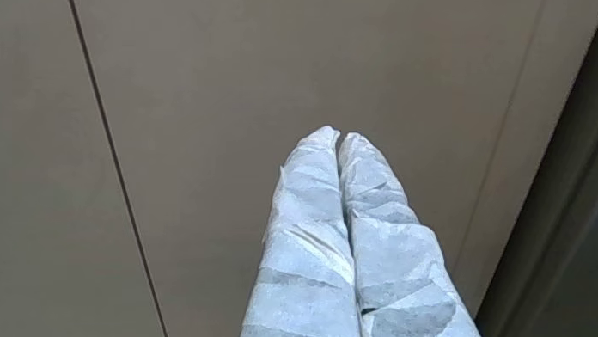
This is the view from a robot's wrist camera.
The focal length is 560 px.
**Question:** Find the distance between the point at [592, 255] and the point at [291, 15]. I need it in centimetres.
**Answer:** 48.6 cm

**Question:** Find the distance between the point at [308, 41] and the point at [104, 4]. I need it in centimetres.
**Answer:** 19.6 cm

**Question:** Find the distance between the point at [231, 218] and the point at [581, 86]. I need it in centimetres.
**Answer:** 45.2 cm

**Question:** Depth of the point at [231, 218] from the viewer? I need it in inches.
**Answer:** 28.7 in

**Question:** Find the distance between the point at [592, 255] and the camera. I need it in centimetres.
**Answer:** 70.8 cm

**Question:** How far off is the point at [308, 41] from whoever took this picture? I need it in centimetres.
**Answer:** 56.2 cm

